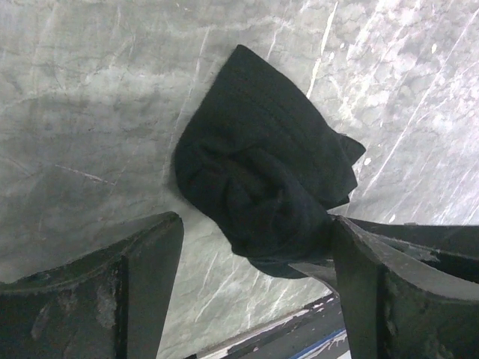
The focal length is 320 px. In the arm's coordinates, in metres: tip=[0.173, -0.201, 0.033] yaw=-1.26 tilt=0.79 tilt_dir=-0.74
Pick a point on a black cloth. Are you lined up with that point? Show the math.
Black cloth: at (263, 158)
Where the gripper would land if lowered vertically: (255, 219)
Error right in the image: about 0.011 m
Error up in the image: about 0.025 m
Image right, in the arm's axes = (cos(yaw), sin(yaw)) = (cos(-1.26), sin(-1.26)) = (0.306, -0.952)
Image up, in the arm's axes = (-sin(yaw), cos(yaw)) = (0.952, 0.306)
Move = error right * image right + error up * image up = 0.011 * (0.306, -0.952) + 0.025 * (0.952, 0.306) = (0.027, -0.003) m
Goal = tip + move = (0.173, -0.201) + (0.027, -0.003) = (0.200, -0.204) m
Length of the move = sqrt(0.027^2 + (-0.003)^2) = 0.027 m
Lined up (within 0.02 m)? 0.027 >= 0.02, so no
